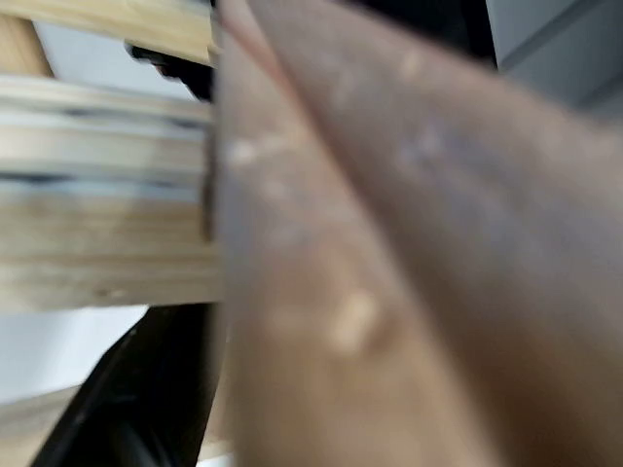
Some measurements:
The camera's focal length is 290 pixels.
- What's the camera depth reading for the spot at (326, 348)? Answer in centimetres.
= 6.5
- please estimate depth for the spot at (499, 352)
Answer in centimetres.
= 7.6
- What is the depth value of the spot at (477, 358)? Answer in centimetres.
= 7.4
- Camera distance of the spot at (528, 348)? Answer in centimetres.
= 7.7
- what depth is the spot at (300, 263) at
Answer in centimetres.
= 7.7
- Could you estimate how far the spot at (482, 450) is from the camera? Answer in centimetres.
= 6.3
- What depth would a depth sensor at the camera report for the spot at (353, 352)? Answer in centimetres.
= 6.7
